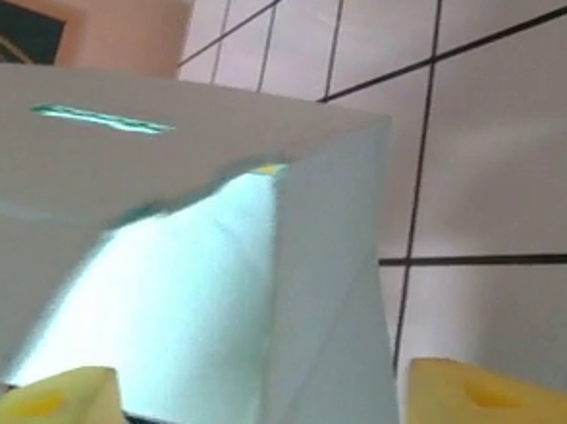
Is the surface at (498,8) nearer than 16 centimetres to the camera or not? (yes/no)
no
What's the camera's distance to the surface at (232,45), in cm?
That's 63 centimetres.
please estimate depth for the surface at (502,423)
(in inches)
Around 3 inches.
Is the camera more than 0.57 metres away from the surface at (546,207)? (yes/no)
no
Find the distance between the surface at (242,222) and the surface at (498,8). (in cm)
Roughly 27 centimetres.
